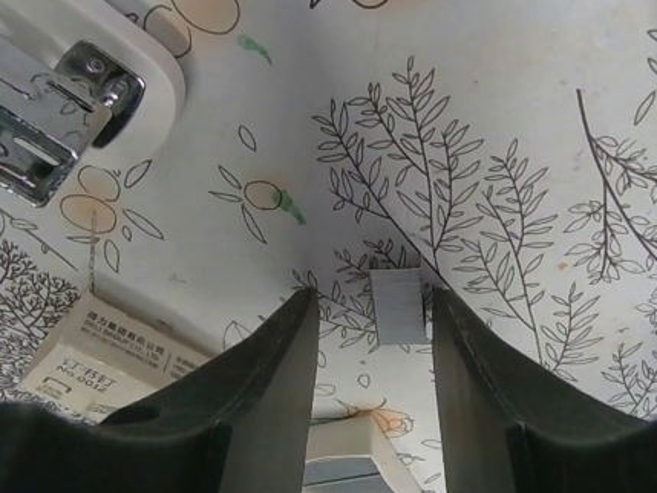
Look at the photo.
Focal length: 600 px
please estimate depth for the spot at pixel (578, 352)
15.9 centimeters
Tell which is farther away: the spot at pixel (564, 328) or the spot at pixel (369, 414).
the spot at pixel (369, 414)
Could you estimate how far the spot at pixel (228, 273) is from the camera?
15.2 centimeters
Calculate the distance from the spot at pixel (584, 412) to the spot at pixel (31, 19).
10.7 centimeters
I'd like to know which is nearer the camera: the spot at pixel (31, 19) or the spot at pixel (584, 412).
the spot at pixel (584, 412)
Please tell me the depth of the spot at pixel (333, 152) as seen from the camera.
12.5 centimeters
